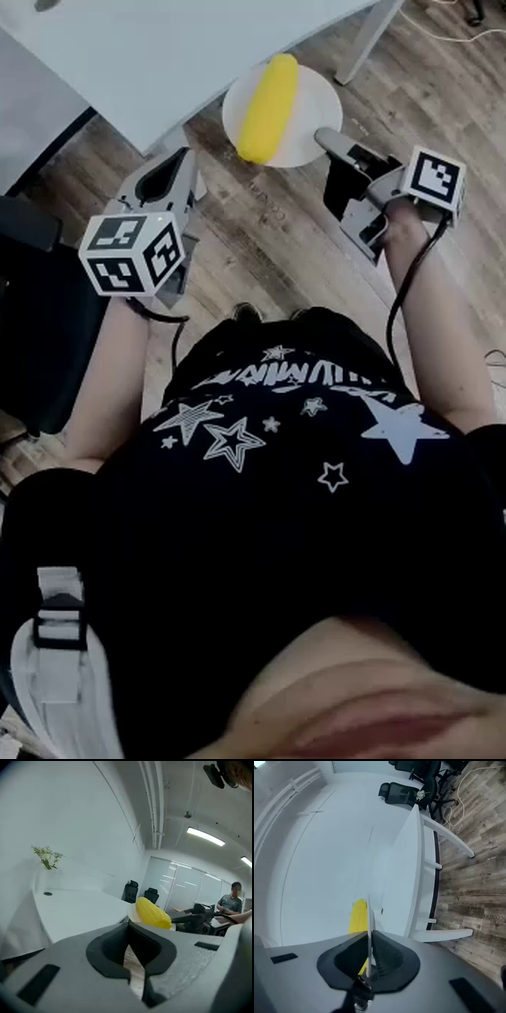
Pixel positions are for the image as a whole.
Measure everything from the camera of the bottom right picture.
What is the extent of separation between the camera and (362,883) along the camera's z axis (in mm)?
935

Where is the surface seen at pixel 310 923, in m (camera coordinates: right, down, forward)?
(-0.869, 0.465, 0.762)

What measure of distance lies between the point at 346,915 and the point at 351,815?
1474mm

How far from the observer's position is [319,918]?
79.6 centimetres

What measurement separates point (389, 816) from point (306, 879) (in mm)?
1565

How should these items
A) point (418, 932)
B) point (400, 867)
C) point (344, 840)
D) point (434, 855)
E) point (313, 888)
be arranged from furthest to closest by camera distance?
1. point (434, 855)
2. point (344, 840)
3. point (313, 888)
4. point (400, 867)
5. point (418, 932)

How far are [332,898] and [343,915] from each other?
239mm

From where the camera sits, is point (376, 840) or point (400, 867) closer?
point (400, 867)

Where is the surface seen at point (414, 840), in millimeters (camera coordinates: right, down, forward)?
(201, -261, 424)

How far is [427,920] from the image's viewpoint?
1000mm

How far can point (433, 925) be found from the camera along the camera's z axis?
3.233 feet

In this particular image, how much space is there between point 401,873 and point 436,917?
910mm

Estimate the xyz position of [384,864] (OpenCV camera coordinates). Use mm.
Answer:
(56, -284, 1006)

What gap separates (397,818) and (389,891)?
127.2cm

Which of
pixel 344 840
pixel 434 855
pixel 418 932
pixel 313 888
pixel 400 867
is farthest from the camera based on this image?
pixel 434 855

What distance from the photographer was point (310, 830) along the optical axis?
893 mm

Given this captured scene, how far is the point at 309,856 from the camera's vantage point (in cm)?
85.3

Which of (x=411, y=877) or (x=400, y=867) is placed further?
(x=400, y=867)

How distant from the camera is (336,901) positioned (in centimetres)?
86.0

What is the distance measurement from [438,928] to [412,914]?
92.4 cm

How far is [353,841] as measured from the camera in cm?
97.4

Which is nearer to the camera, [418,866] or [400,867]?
[418,866]

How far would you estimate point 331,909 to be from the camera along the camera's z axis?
839 mm
